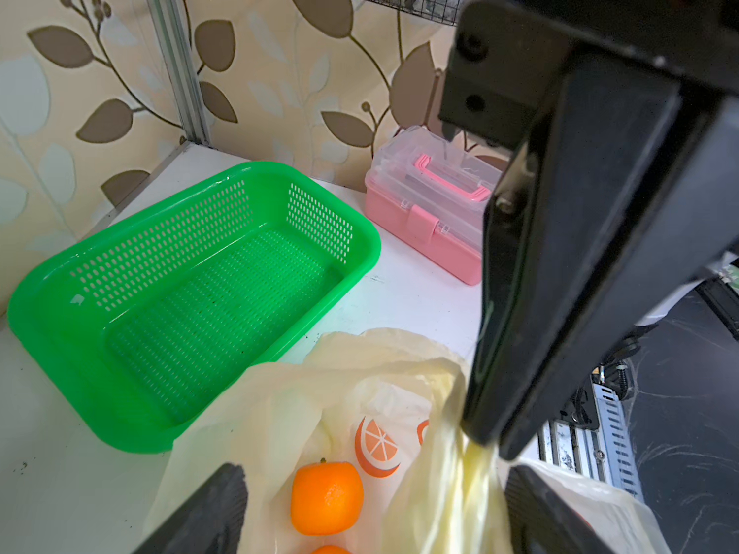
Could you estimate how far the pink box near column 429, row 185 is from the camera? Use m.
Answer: 0.527m
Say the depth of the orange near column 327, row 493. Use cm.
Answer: 32.1cm
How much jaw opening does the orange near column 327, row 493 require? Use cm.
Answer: 7.1cm
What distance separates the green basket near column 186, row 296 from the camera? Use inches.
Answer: 18.6in
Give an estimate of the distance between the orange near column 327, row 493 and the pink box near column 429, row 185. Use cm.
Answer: 42.2cm
